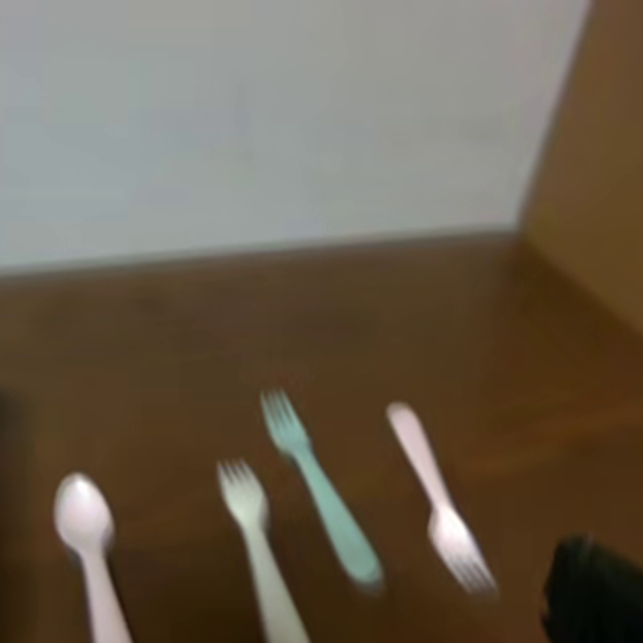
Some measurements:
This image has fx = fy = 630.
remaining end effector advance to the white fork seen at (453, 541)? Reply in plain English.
0.243m.

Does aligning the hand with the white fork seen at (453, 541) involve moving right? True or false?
True

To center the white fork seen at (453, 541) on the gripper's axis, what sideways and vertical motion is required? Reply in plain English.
You'd move 0.130m to the right and 0.208m down.

